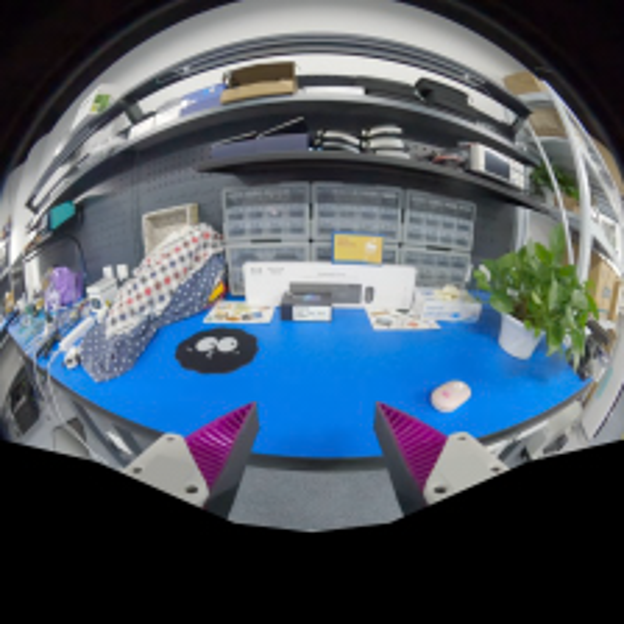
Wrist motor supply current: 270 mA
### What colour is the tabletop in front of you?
The tabletop is bright blue.

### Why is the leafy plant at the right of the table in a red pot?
The leafy plant's pot is actually white, not red.

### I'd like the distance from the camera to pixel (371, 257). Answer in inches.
~27.5 inches.

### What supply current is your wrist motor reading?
270 mA

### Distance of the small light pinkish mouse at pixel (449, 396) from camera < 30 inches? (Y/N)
Y.

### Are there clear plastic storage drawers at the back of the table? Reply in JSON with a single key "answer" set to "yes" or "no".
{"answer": "yes"}

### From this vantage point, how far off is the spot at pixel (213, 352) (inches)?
~21.4 inches.

